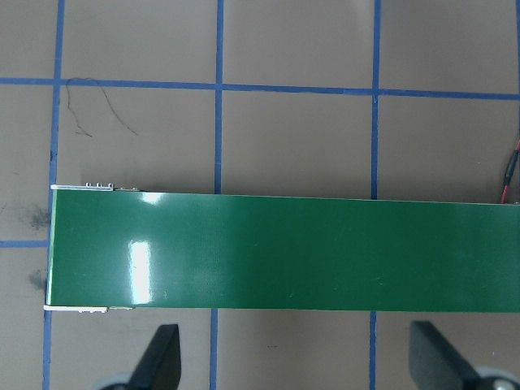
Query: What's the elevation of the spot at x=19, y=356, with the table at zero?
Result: 0.0 centimetres
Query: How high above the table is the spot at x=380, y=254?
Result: 7.5 centimetres
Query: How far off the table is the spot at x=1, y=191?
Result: 0.0 centimetres
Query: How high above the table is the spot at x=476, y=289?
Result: 7.9 centimetres
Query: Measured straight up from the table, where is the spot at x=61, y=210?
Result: 7.1 centimetres
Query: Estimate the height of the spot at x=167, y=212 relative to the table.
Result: 7.0 centimetres
